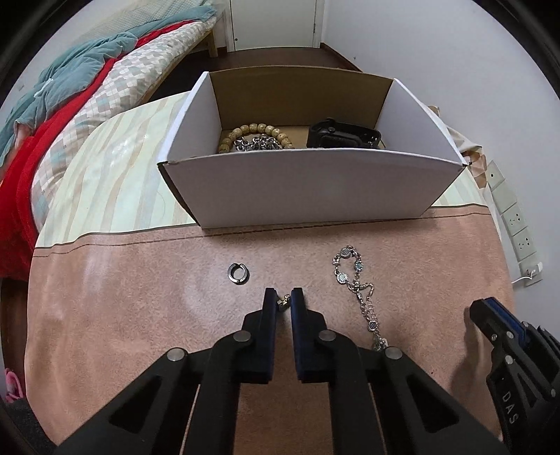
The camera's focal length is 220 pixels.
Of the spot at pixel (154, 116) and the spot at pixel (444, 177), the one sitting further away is the spot at pixel (154, 116).
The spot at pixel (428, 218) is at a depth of 6.1 inches.
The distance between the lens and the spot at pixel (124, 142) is 7.6 inches.
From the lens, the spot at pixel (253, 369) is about 2.3 inches away.
